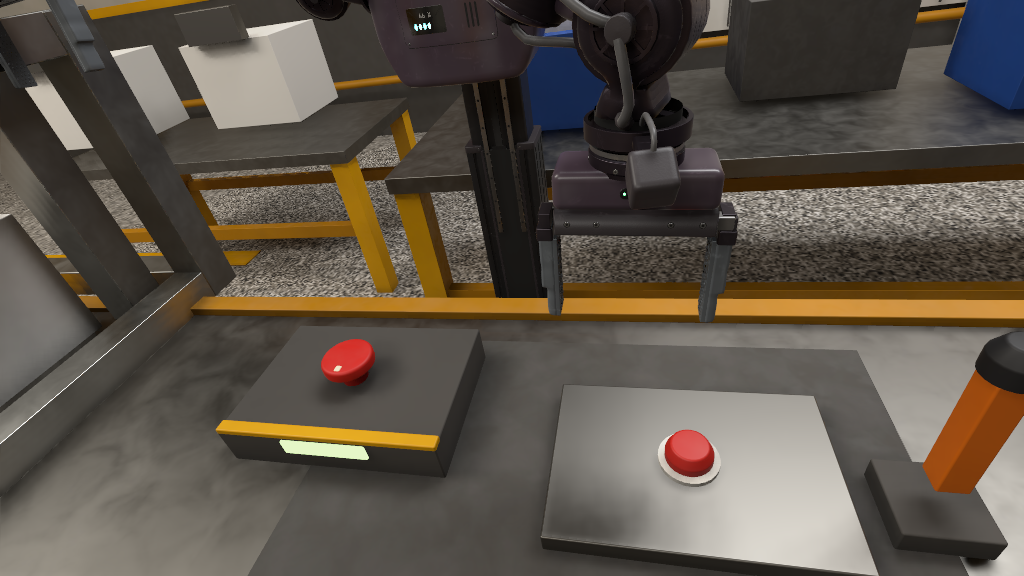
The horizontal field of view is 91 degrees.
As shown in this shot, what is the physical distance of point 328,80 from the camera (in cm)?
241.2

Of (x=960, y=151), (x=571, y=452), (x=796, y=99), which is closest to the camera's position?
(x=571, y=452)

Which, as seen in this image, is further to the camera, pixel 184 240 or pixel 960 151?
pixel 960 151

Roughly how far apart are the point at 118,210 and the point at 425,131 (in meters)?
2.421

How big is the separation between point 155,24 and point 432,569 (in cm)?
531.3

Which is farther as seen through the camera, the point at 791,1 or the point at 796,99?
the point at 796,99

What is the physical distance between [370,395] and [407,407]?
0.052m

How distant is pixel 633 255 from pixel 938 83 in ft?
3.922

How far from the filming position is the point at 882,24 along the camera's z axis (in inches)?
51.22

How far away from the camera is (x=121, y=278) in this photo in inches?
31.71

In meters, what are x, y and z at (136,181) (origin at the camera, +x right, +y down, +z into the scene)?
(-0.574, -0.163, 0.766)

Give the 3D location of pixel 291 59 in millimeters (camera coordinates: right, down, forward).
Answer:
(-946, -980, 2152)

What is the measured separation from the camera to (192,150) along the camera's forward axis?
2.277 metres

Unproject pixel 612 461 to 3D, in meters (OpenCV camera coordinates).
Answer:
(0.097, 0.168, 0.486)

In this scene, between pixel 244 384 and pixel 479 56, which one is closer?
pixel 244 384

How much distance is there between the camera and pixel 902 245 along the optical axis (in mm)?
2108

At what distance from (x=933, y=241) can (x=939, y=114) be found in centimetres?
111.7

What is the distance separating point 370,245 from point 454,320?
1.601m

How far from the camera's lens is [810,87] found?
1419 millimetres

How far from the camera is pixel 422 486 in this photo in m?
0.517

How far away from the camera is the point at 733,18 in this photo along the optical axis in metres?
1.566

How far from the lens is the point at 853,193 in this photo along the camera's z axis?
2.497 m

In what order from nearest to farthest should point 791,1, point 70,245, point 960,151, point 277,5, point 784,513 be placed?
point 784,513, point 70,245, point 960,151, point 791,1, point 277,5
